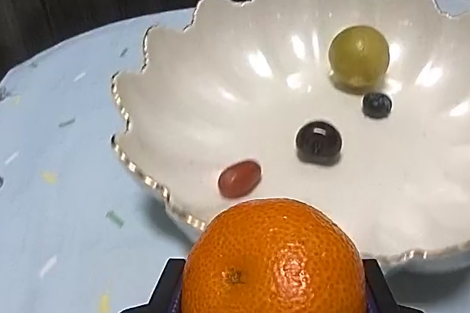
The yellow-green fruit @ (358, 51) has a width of 5 cm.
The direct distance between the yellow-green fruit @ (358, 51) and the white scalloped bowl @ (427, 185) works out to 11 cm.
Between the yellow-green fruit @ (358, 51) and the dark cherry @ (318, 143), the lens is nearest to the dark cherry.
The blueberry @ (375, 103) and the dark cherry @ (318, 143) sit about 7 cm from each other.
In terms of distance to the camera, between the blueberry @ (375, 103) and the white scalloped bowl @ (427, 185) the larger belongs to the blueberry.
